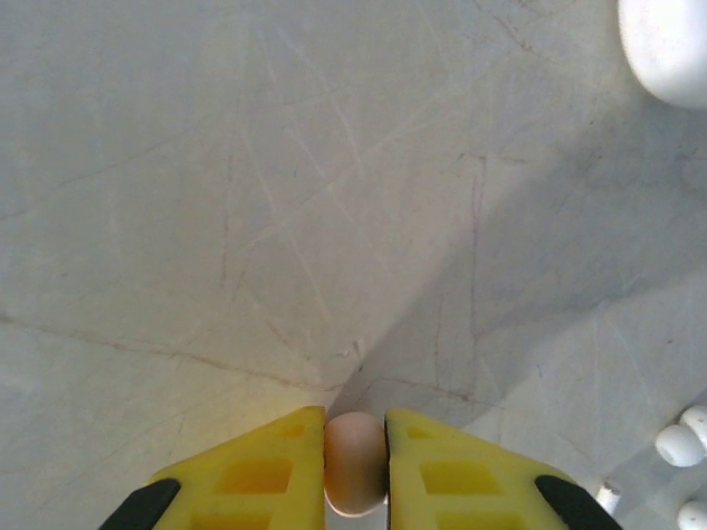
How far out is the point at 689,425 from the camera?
5.53 inches

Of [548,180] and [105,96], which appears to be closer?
[105,96]

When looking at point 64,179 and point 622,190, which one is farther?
point 622,190

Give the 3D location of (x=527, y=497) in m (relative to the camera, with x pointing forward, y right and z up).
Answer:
(0.059, 0.023, -0.031)

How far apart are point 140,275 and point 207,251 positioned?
0.039 feet

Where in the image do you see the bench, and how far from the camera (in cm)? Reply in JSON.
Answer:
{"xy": [221, 219], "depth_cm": 7.7}

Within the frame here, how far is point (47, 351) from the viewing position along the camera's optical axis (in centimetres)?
7.2

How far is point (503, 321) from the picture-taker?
0.352 feet

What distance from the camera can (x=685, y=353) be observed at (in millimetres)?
139

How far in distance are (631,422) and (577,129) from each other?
3.80 inches

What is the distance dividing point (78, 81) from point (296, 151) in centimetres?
3.5

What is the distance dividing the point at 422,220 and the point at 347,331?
0.028 meters

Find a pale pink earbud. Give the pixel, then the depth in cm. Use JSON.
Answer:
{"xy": [355, 480], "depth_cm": 8.3}

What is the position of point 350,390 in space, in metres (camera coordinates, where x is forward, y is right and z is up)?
(0.096, -0.001, -0.028)

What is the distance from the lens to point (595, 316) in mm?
119

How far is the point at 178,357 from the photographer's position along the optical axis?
80 millimetres

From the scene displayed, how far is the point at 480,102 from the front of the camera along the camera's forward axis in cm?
8.9

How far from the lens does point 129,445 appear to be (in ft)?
0.267

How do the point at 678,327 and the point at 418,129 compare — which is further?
the point at 678,327
